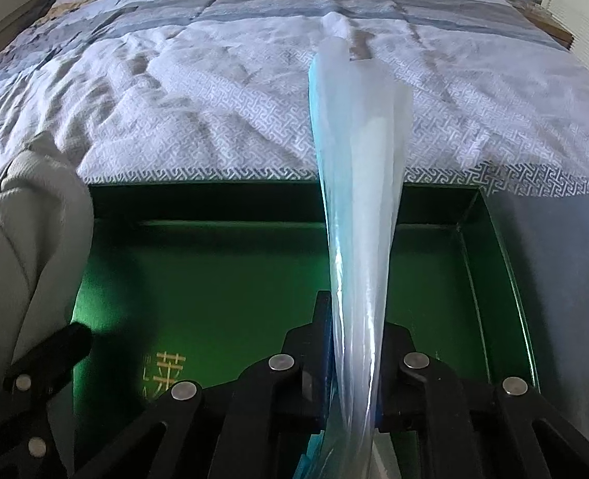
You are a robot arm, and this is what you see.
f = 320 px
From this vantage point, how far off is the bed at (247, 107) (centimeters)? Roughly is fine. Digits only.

22

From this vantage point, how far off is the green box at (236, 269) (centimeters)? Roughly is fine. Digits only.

16

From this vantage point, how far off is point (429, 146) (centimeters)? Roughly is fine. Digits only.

20

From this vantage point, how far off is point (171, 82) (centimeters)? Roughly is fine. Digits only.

26

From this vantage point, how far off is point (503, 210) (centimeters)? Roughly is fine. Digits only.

16

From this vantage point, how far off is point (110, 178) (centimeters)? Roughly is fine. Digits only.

20

